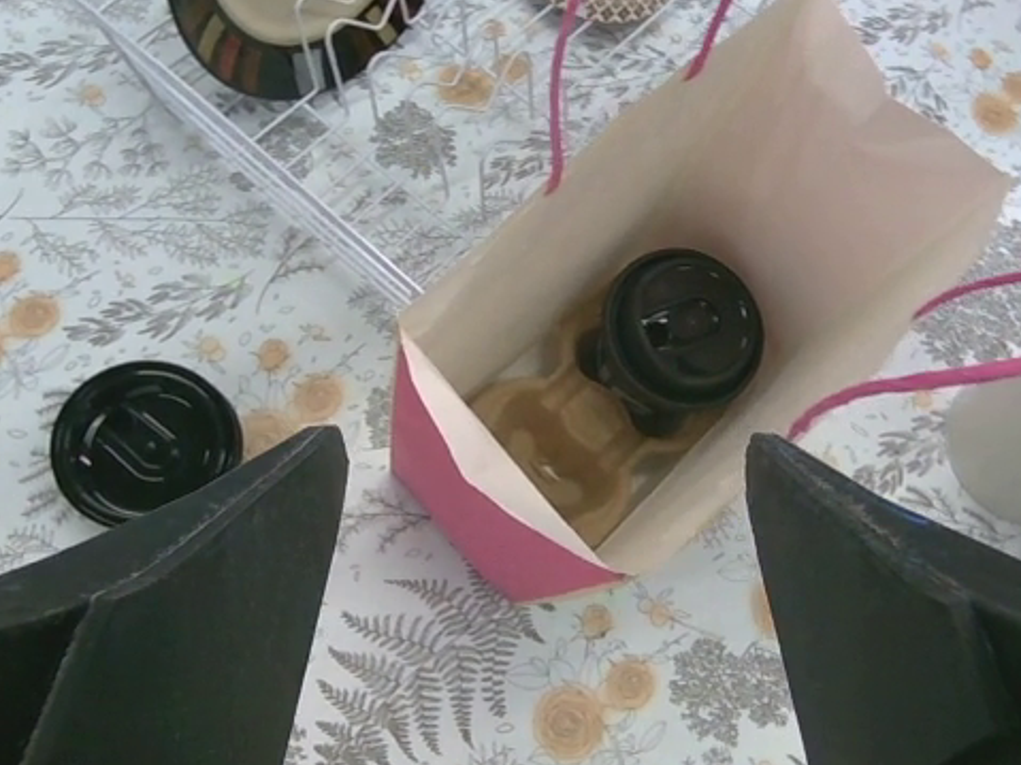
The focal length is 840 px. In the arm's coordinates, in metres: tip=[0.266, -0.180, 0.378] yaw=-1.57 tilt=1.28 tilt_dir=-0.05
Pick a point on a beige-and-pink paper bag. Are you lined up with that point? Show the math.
Beige-and-pink paper bag: at (772, 160)
Spot straight below the gripper: (436, 623)
Offset right in the image ~ 0.131 m
Offset up in the image ~ 0.188 m
Image right, in the arm's axes = (cos(yaw), sin(yaw)) = (cos(-1.57), sin(-1.57)) = (0.001, -1.000)
Image up, in the arm's axes = (-sin(yaw), cos(yaw)) = (1.000, 0.001)
Move = offset right * image right + offset up * image up = 0.131 * (0.001, -1.000) + 0.188 * (1.000, 0.001) = (0.188, -0.131) m
Target = tip + move = (0.266, -0.180) + (0.188, -0.131) = (0.454, -0.311) m
Distance to move = sqrt(0.188**2 + (-0.131)**2) = 0.229 m
Lined up (within 0.02 m)? 0.229 >= 0.02, so no
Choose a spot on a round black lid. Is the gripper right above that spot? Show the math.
Round black lid: at (683, 318)
Spot straight below the gripper: (436, 623)
Offset right in the image ~ 0.112 m
Offset up in the image ~ 0.143 m
Image right, in the arm's axes = (cos(yaw), sin(yaw)) = (cos(-1.57), sin(-1.57)) = (0.001, -1.000)
Image up, in the arm's axes = (-sin(yaw), cos(yaw)) = (1.000, 0.001)
Move = offset right * image right + offset up * image up = 0.112 * (0.001, -1.000) + 0.143 * (1.000, 0.001) = (0.143, -0.112) m
Target = tip + move = (0.266, -0.180) + (0.143, -0.112) = (0.409, -0.292) m
Distance to move = sqrt(0.143**2 + (-0.112)**2) = 0.182 m
Lined up (within 0.02 m)? 0.182 >= 0.02, so no
